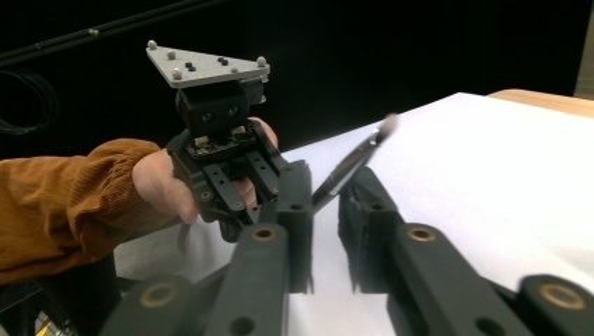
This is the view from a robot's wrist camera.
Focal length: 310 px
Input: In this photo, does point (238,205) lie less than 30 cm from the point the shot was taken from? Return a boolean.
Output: True
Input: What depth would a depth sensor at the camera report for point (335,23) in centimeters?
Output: 86.1
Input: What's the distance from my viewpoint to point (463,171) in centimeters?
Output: 33.7
